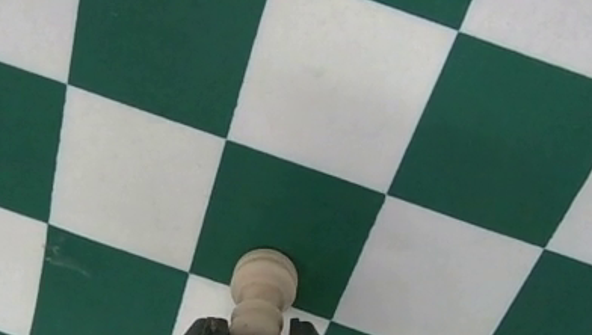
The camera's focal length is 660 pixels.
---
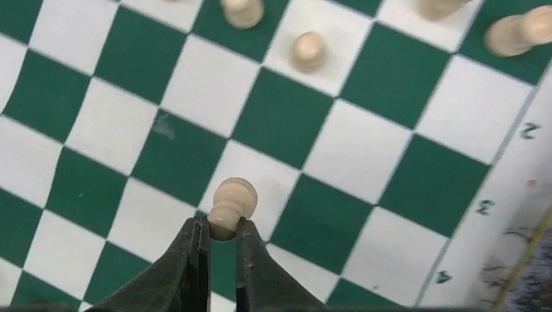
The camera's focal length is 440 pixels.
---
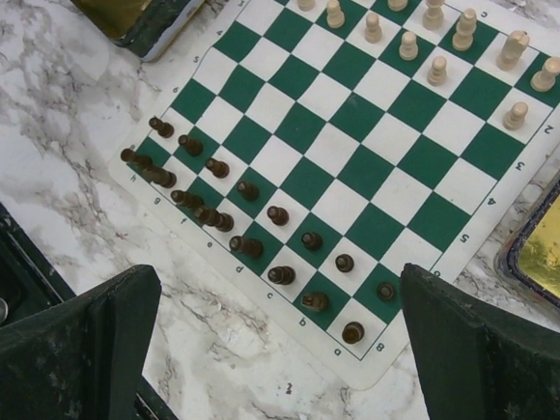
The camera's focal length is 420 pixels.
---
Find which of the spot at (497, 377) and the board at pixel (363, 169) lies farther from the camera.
board at pixel (363, 169)
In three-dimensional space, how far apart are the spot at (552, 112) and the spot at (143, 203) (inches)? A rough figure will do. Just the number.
15
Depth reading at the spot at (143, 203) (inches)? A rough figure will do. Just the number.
17
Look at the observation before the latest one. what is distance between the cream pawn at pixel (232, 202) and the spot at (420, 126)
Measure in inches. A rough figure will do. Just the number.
4
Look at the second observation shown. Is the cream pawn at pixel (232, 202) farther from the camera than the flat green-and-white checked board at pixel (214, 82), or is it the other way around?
flat green-and-white checked board
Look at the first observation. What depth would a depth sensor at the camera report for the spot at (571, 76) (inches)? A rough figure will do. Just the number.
5
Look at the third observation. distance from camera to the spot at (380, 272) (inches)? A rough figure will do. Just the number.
14
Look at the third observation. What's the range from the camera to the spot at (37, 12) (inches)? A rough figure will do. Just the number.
20
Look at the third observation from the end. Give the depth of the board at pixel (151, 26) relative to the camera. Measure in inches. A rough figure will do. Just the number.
5
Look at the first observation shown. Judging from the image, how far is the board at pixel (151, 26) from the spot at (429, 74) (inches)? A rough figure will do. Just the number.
2
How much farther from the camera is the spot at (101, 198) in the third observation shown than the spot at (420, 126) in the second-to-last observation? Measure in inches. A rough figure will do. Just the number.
9
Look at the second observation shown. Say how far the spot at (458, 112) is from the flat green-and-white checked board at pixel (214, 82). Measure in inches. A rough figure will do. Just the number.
4
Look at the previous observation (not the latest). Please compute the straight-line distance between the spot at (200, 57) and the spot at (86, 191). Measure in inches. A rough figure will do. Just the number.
3
